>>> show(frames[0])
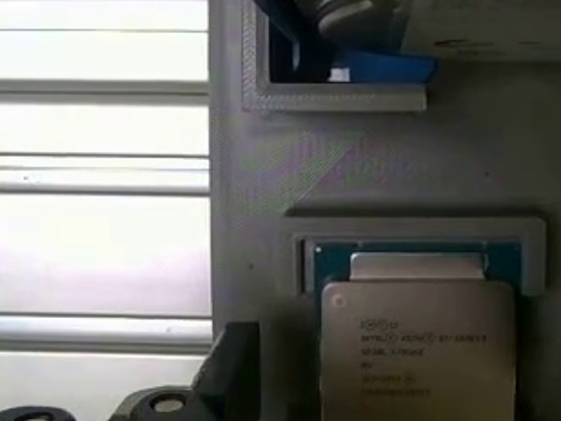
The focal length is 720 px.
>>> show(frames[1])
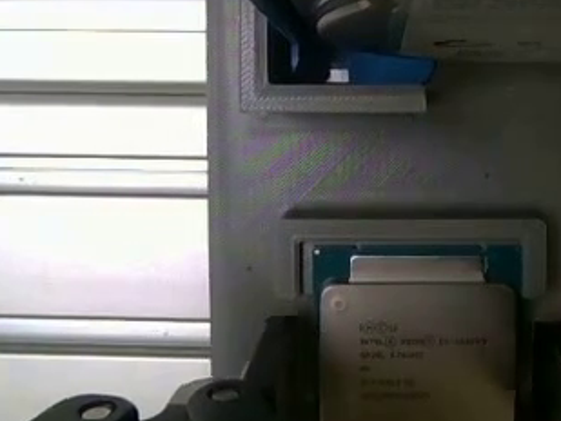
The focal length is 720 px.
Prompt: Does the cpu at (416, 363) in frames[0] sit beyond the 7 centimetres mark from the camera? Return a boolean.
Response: true

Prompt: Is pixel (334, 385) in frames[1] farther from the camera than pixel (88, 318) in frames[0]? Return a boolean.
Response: false

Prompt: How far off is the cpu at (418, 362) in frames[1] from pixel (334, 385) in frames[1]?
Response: 1.9 centimetres

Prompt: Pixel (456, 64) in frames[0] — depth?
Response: 15.7 centimetres

